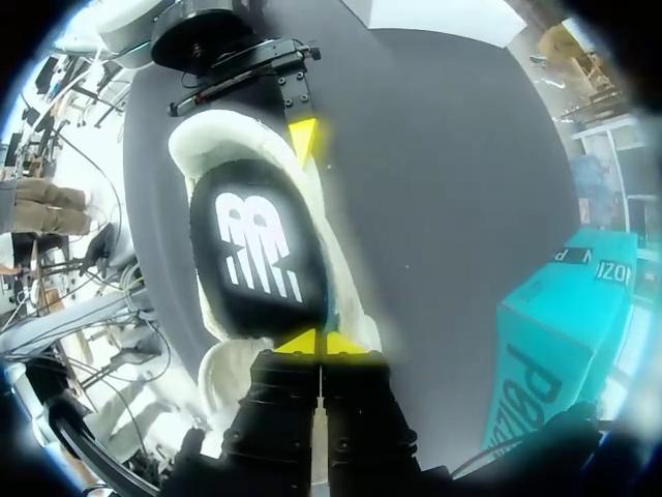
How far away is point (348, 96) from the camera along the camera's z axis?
18.1 cm

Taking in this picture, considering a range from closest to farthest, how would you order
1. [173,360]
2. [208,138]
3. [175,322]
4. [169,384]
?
1. [208,138]
2. [175,322]
3. [173,360]
4. [169,384]

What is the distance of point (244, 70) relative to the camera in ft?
0.420

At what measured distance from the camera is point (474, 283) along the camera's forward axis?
0.646ft

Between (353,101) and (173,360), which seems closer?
(353,101)

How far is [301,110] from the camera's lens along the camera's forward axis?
0.438ft

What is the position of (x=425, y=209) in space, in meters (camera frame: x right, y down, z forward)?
(0.097, -0.040, 0.191)

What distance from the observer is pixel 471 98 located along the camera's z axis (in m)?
0.173

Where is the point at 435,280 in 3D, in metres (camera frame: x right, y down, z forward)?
(0.112, 0.029, 0.198)

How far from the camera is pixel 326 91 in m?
0.181

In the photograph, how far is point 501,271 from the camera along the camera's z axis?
0.637 feet

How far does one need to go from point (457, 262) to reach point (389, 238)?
81mm

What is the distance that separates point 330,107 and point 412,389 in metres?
0.329

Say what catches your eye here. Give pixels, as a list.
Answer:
- dark insole (260, 250)

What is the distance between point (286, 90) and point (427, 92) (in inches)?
6.39

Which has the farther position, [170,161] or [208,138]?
[170,161]

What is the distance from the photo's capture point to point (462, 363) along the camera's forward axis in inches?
8.15

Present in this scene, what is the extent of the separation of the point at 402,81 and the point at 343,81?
6.7 centimetres
